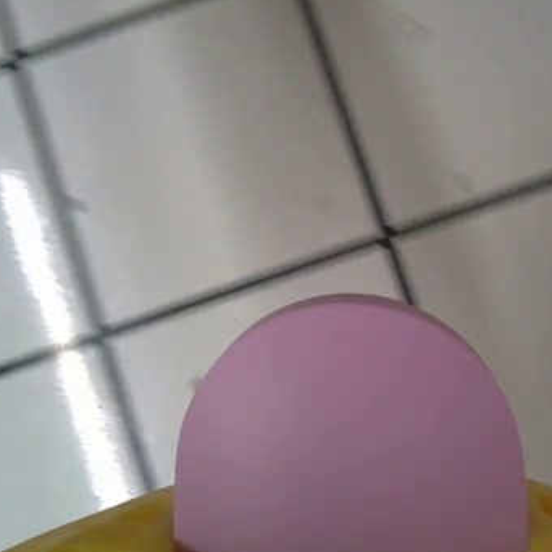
camera range to the tile at pixel (205, 158) (inches): 8.4
the tile at pixel (205, 158) span across (inches): 3.6
